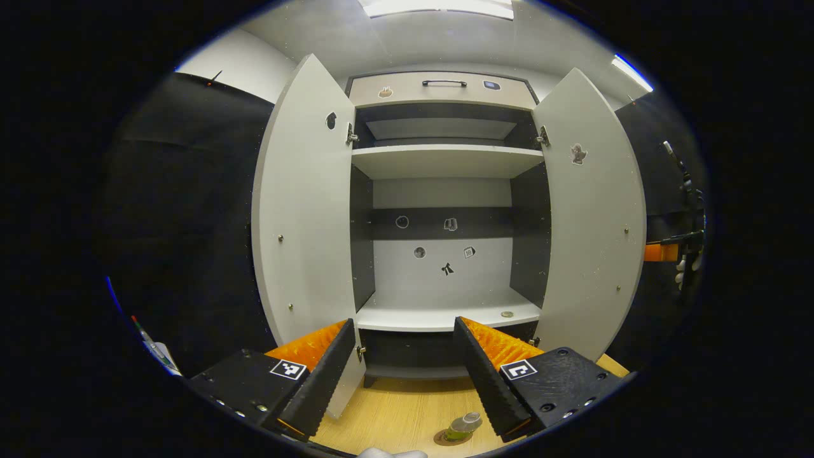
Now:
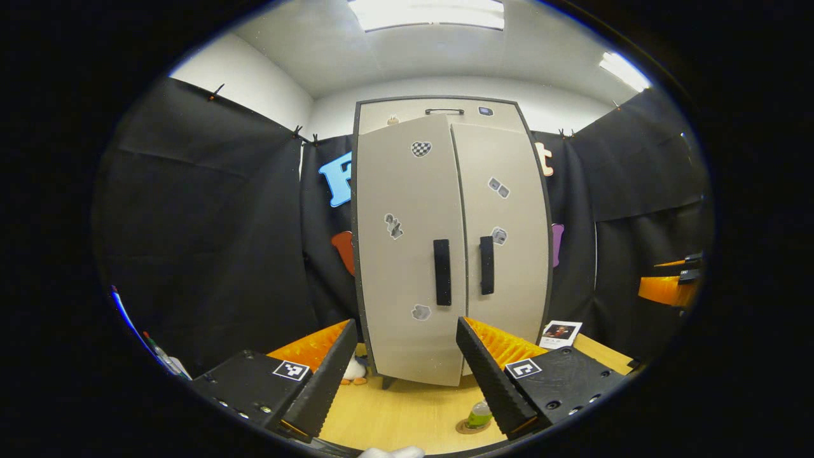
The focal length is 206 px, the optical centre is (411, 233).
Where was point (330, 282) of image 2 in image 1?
hidden
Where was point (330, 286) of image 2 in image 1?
hidden
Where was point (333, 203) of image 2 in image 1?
hidden
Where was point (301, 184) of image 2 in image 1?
hidden
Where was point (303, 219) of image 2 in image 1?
hidden
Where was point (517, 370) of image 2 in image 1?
on the gripper
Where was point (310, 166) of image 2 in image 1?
hidden
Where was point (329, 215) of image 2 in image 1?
hidden
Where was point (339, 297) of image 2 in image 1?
hidden
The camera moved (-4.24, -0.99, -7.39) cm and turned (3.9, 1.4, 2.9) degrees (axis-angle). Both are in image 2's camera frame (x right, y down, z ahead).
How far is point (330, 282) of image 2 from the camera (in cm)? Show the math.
Match in image 1: hidden, so can't triangulate
Depth ≈ 114.6 cm
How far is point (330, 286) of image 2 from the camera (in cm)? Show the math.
Match in image 1: hidden, so can't triangulate
Depth ≈ 114.7 cm
